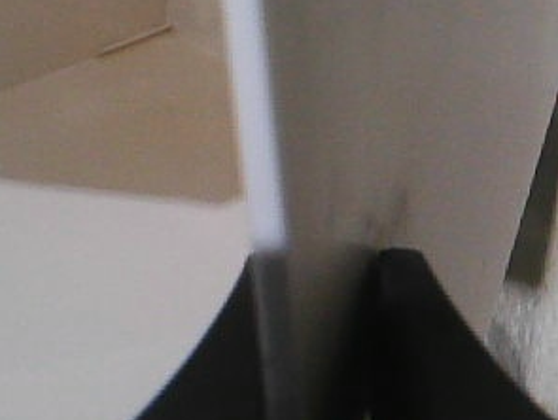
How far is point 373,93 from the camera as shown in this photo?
108 millimetres

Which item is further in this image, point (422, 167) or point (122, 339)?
point (122, 339)

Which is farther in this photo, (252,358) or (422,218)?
(422,218)

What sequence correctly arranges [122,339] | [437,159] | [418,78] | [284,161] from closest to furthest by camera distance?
[284,161] → [418,78] → [437,159] → [122,339]

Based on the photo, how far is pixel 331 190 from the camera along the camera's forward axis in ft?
0.323

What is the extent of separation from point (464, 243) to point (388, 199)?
0.209 feet

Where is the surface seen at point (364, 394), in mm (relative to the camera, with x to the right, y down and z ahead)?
(11, 23, 123)

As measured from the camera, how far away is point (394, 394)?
9.6cm

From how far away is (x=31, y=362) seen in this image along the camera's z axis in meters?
0.308

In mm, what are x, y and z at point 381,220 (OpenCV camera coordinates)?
(13, 1, 121)

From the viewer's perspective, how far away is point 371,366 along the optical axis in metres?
0.112

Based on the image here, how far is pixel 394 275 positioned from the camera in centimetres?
10.8

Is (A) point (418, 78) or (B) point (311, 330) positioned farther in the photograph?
(A) point (418, 78)

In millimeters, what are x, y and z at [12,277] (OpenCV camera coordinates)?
(-95, 23, 348)

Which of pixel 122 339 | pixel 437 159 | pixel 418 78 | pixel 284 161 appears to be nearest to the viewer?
pixel 284 161

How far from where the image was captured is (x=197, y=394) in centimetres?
8.6

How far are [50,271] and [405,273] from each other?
26.3cm

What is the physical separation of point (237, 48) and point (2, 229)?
0.325 metres

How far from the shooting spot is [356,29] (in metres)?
0.098

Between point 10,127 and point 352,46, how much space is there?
0.472m

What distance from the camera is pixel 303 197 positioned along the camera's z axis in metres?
0.092

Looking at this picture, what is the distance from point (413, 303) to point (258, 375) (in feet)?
0.067

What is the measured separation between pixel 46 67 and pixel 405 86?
24.61 inches
